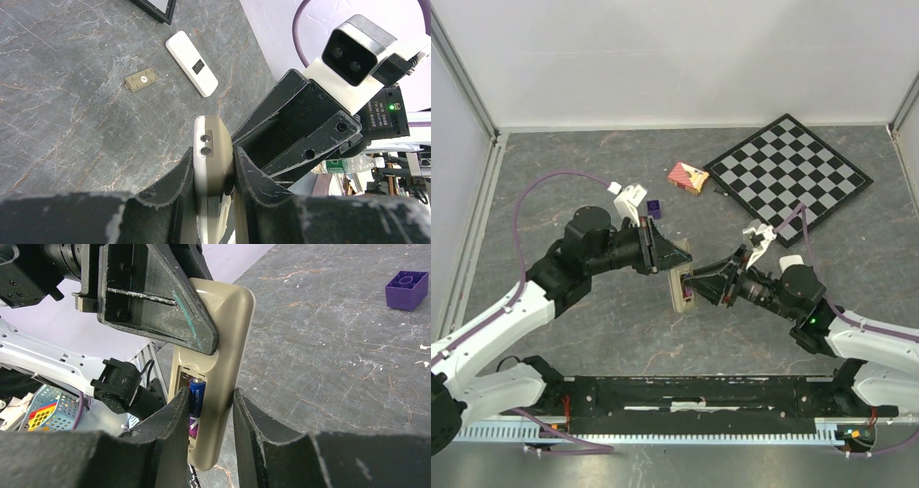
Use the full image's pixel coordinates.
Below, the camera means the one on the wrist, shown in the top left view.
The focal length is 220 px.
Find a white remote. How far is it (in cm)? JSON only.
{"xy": [192, 62], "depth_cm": 43.2}
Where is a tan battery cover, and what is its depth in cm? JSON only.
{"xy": [139, 79], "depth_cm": 35.7}
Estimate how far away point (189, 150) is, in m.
0.129
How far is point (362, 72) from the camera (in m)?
0.174
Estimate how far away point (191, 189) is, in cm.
9.2
